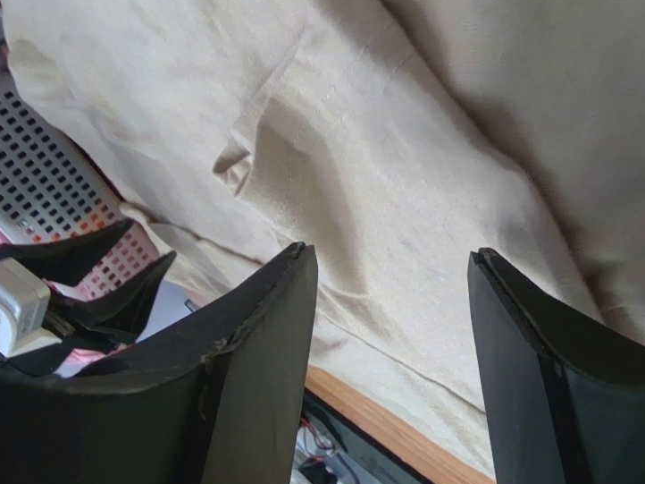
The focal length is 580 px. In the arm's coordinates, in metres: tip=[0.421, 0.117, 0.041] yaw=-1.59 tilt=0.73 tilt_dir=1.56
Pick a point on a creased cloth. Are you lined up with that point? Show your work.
Creased cloth: at (472, 82)
Spot straight below the gripper: (443, 201)
Gap right in the image ~ 0.002 m
Gap up in the image ~ 0.042 m
Image right, in the arm's axes = (cos(yaw), sin(yaw)) = (cos(-1.59), sin(-1.59)) = (-0.019, -1.000)
Image up, in the arm's axes = (-sin(yaw), cos(yaw)) = (1.000, -0.019)
Move = gap right * image right + gap up * image up = 0.002 * (-0.019, -1.000) + 0.042 * (1.000, -0.019) = (0.042, -0.003) m
New position = tip + move = (0.421, 0.117) + (0.042, -0.003) = (0.463, 0.114) m
Length of the move = sqrt(0.042**2 + (-0.003)**2) = 0.042 m
Lined up (within 0.02 m)? 0.042 >= 0.02, so no
